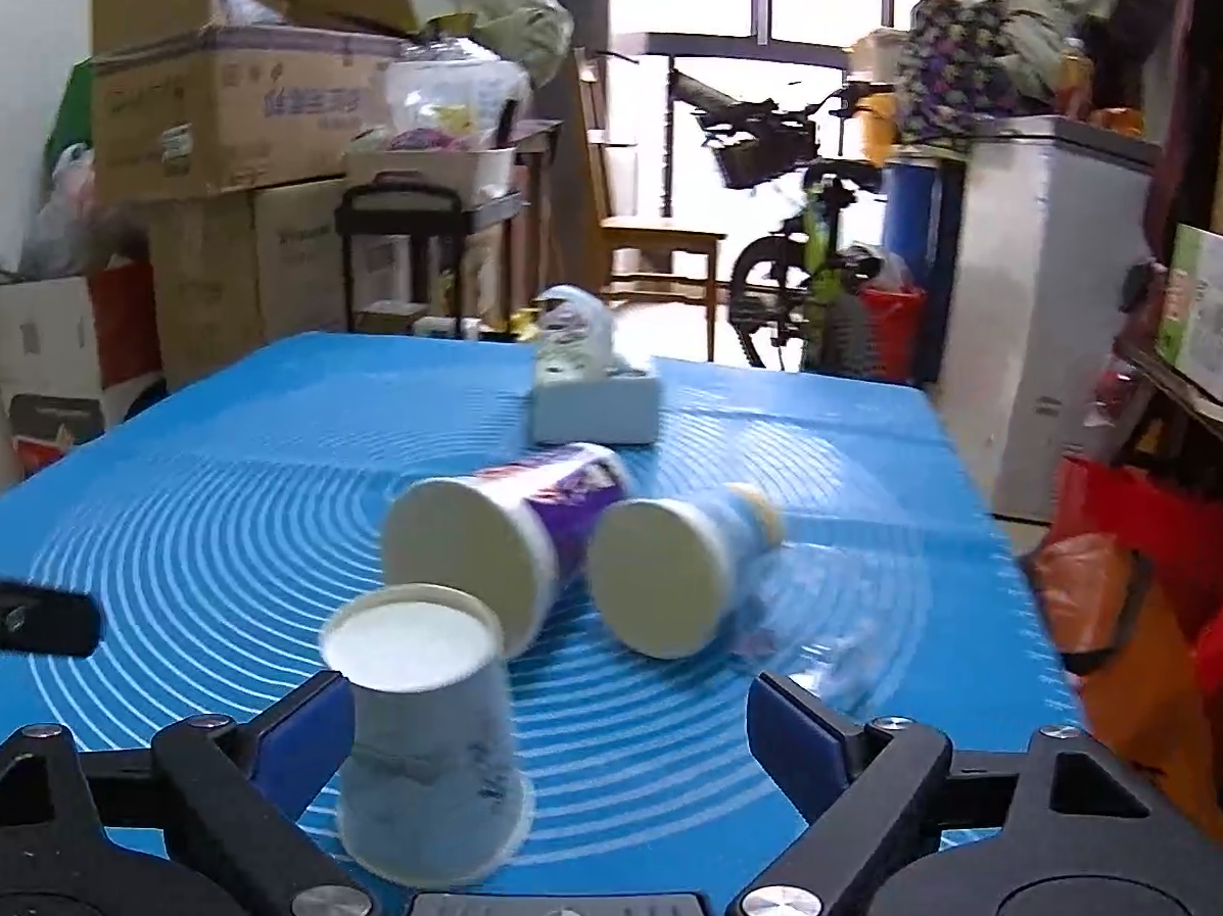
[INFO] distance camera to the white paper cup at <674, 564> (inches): 12.1
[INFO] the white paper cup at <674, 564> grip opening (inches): 2.9
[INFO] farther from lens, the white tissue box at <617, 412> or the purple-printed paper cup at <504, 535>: white tissue box
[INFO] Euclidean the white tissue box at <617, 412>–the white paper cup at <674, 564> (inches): 9.3
